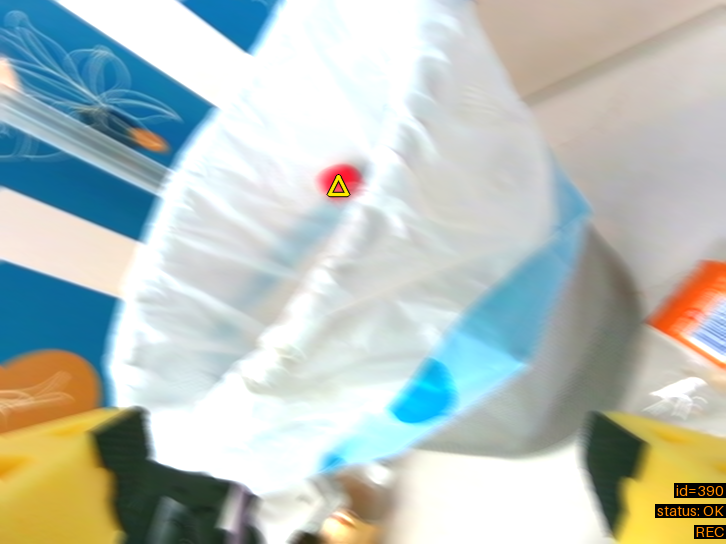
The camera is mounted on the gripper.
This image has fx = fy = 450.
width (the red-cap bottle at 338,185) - 3 centimeters
